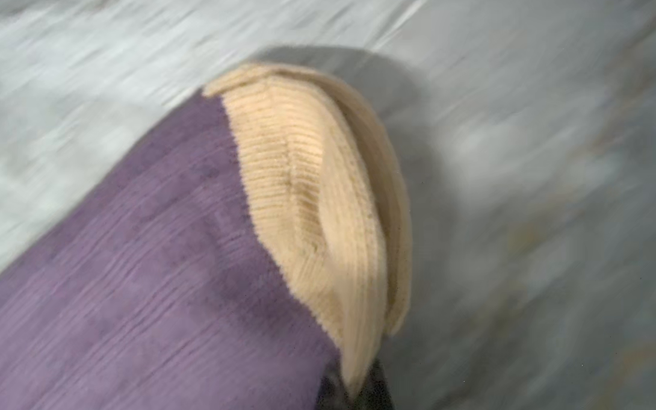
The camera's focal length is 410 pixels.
The distance between the lens and pixel (395, 335) is 10.5 centimetres.
Measured in 3D, the distance from pixel (303, 353) to pixel (165, 82) is 7.8 centimetres.
Along the camera's viewing axis, pixel (280, 112) is 9.7 centimetres out.
